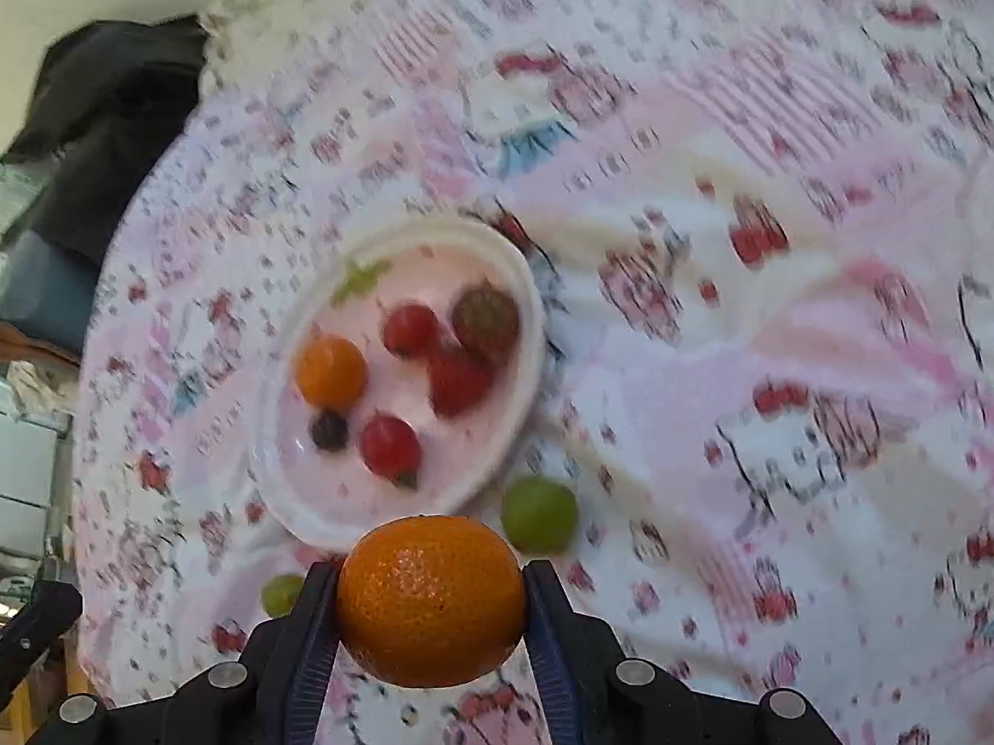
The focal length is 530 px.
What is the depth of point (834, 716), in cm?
11.5
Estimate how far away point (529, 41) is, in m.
0.30
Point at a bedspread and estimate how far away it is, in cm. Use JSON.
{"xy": [799, 147], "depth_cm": 16.4}
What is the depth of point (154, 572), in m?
0.38
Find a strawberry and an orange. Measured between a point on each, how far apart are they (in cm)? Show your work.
Strawberry: at (459, 378), depth ≈ 25.2 cm
Orange: at (431, 592), depth ≈ 9.8 cm
Gap across the image ≈ 6.1 cm
Depth gap = 25.2 − 9.8 = 15.4 cm
Straight-line distance = √(gap across the image² + depth gap²) = √(6.1² + 15.4²) = 16.6 cm
